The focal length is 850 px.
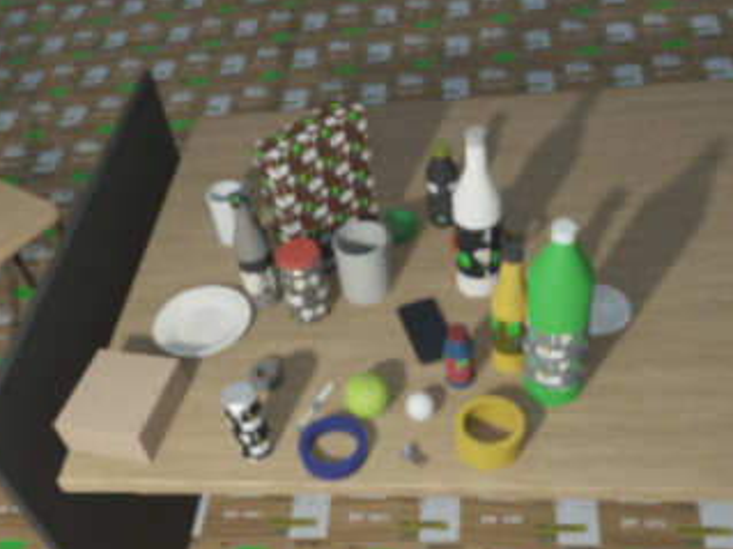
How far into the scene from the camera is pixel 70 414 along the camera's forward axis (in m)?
1.286

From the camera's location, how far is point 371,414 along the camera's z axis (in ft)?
4.173

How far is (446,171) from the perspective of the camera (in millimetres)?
1539

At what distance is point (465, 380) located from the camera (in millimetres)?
1309

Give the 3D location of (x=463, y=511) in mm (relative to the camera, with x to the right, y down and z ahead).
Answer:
(237, 576, 2027)

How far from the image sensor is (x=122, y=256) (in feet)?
5.742

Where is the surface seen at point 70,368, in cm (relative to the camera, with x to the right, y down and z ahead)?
(-53.4, 16.8, 149.7)

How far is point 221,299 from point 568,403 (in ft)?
2.091

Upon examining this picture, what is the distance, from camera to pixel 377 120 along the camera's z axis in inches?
75.32

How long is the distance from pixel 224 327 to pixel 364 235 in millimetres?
294

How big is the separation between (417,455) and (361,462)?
8.2 centimetres

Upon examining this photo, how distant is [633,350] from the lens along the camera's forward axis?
134.1cm

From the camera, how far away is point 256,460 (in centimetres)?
125.7

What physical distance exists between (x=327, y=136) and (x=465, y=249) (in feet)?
0.946

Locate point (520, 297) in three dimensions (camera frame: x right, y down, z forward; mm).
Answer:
(221, 34, 1236)

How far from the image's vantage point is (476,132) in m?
1.297
